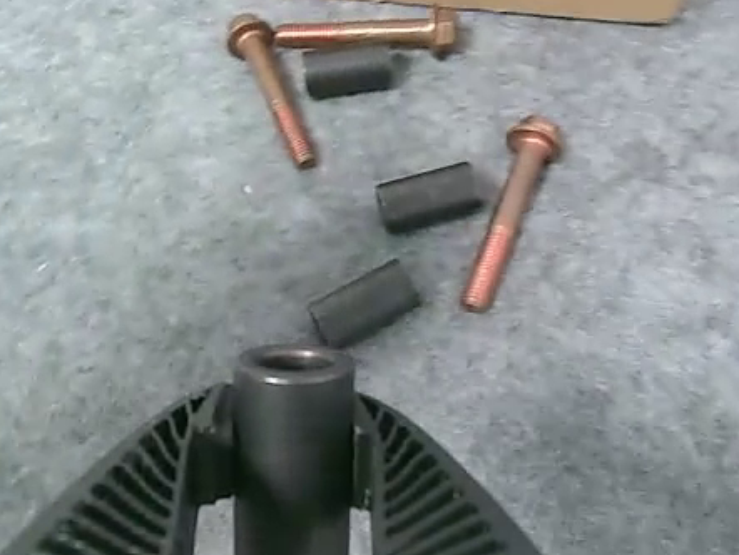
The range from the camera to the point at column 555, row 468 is 228 millimetres.
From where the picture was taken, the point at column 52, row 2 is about 345 millimetres away.
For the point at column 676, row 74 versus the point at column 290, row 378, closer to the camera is the point at column 290, row 378.
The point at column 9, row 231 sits 286 millimetres from the camera.
